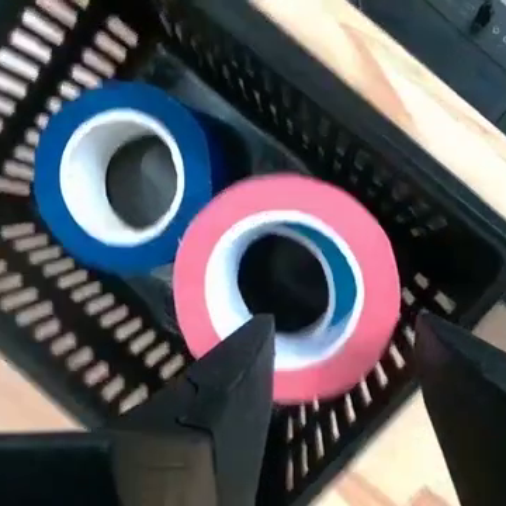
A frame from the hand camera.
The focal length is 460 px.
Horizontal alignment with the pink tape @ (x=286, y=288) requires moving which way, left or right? left
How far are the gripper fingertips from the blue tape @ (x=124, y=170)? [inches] ~4.5 inches
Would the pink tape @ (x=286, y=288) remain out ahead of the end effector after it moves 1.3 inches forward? yes
